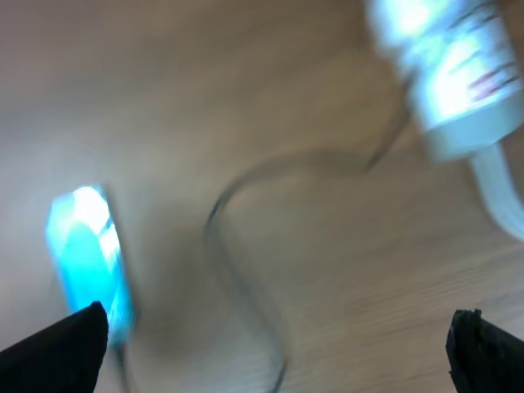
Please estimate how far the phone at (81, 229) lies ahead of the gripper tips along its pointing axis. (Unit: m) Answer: 0.251
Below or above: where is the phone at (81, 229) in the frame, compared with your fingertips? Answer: above
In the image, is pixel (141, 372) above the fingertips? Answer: no
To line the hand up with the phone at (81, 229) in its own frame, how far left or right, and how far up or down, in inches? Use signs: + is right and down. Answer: (-8.3, 4.6)
